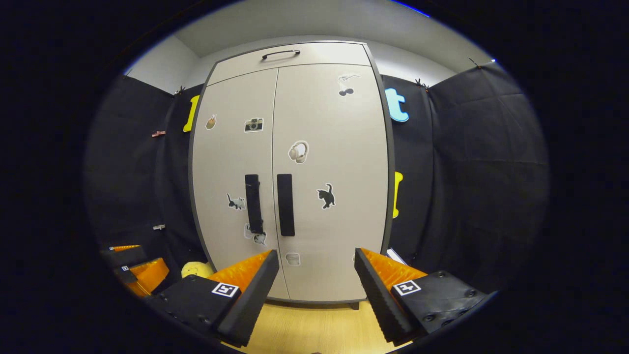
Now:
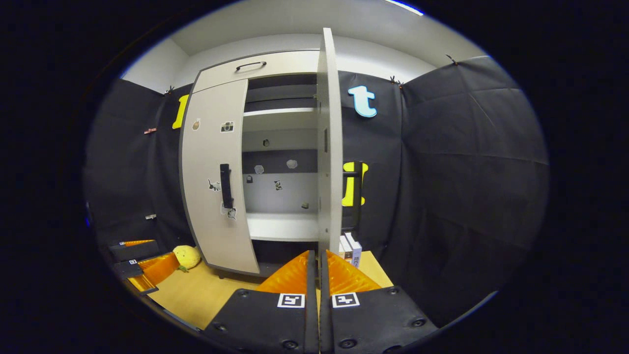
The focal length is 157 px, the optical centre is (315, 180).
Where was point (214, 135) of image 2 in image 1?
[237, 135]
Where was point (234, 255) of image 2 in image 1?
hidden
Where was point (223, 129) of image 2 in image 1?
[248, 127]
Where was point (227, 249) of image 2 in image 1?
hidden
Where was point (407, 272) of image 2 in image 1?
hidden
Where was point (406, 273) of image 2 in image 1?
hidden
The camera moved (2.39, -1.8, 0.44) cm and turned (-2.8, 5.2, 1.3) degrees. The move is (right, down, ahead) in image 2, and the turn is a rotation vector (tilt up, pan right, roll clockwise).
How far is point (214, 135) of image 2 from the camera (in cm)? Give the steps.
Same point in image 1: (237, 135)
Lens distortion: too large to triangulate
Depth ≈ 41.7 cm
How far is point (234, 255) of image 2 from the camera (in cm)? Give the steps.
Same point in image 1: hidden, so can't triangulate
Depth ≈ 47.7 cm
